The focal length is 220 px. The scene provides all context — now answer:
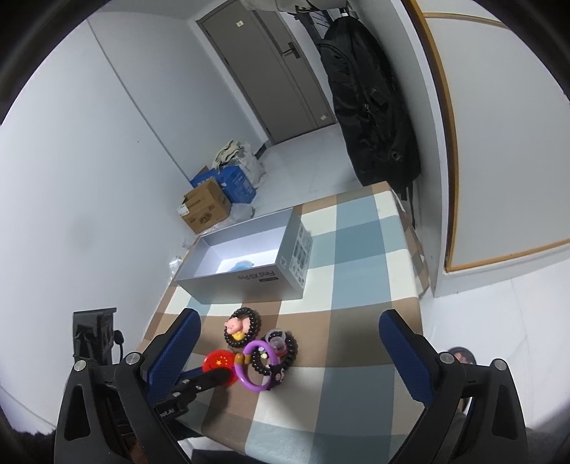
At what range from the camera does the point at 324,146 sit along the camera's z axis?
1.770 m

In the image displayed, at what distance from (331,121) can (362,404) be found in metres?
2.586

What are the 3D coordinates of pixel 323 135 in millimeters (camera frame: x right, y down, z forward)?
(328, -1150, 2026)

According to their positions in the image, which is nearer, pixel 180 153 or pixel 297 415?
pixel 297 415

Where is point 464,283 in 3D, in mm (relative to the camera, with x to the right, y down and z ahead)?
(490, 101, 476)

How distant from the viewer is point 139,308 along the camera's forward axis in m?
0.920

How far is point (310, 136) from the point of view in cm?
216.4

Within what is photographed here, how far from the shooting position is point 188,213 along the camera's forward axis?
1189 mm

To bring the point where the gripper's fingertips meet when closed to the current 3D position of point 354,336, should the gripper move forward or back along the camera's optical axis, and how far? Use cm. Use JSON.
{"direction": "forward", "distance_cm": 5.7}

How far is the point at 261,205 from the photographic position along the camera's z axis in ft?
4.769

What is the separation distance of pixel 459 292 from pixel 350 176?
3.054 ft

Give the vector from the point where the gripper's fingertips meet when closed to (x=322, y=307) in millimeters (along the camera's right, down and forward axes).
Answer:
(32, 27, 97)

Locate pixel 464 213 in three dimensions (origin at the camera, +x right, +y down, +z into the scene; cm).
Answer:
(34.1, -6.8, 32.9)

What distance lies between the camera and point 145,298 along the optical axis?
96.5 centimetres

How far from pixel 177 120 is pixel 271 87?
1.225m

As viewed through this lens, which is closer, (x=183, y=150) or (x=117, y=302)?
(x=117, y=302)

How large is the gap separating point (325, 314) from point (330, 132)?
223.1cm

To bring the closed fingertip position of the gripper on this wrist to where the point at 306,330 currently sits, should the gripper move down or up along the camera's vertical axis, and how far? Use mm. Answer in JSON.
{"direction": "down", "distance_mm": 49}

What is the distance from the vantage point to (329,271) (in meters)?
0.258

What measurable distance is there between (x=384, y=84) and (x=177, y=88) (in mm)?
1762

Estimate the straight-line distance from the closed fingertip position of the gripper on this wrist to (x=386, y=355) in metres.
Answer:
0.101

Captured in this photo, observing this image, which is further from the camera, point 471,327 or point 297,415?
point 471,327

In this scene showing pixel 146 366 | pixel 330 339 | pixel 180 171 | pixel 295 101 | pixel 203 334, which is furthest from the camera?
pixel 295 101

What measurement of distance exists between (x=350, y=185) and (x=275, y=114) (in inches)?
65.69

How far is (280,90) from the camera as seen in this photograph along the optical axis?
197.1 centimetres

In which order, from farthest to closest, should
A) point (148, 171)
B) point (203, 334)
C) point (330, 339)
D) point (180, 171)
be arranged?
1. point (180, 171)
2. point (148, 171)
3. point (203, 334)
4. point (330, 339)

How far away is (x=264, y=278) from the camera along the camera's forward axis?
0.230 metres
